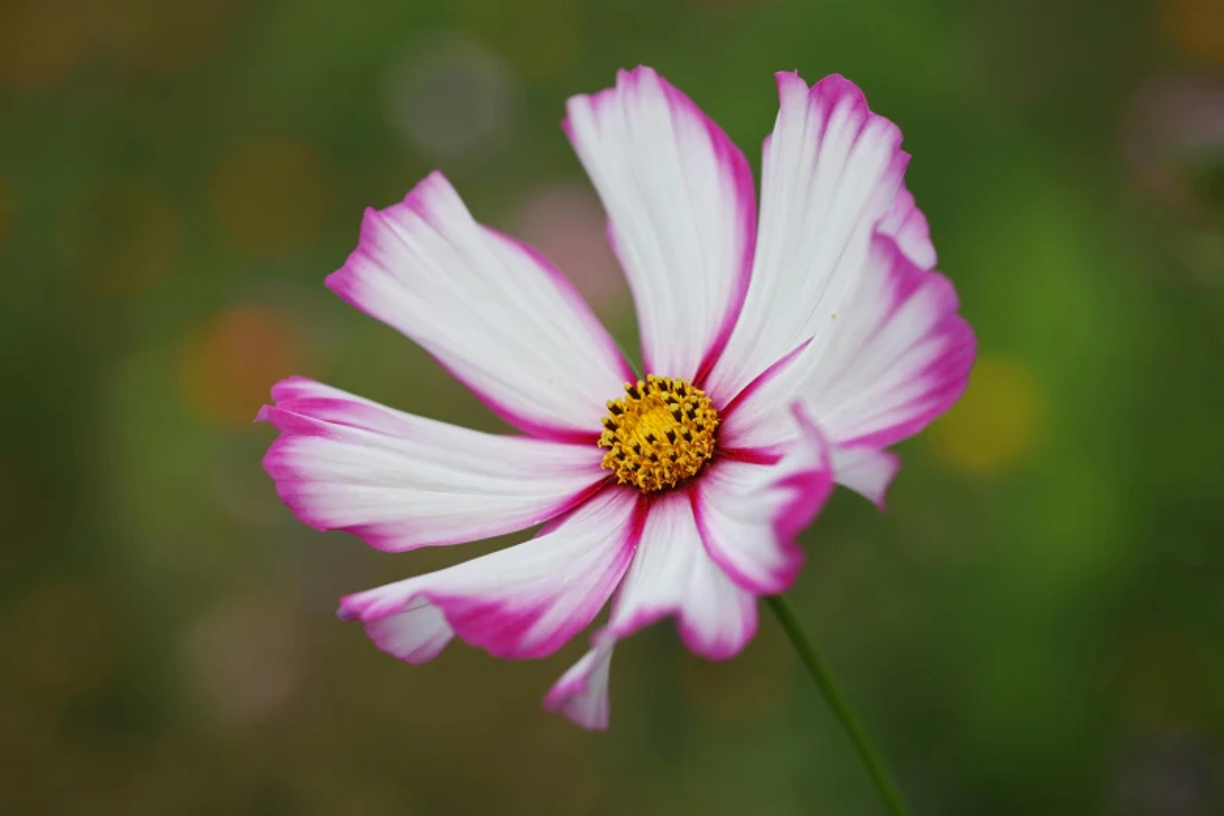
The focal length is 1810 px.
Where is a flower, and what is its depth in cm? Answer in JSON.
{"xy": [608, 436], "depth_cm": 19.0}
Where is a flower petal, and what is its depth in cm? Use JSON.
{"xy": [413, 471], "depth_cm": 18.1}
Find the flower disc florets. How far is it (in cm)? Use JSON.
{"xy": [658, 433], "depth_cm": 18.4}
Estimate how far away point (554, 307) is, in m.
0.195
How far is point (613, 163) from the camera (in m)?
0.192
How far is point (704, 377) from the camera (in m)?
0.194
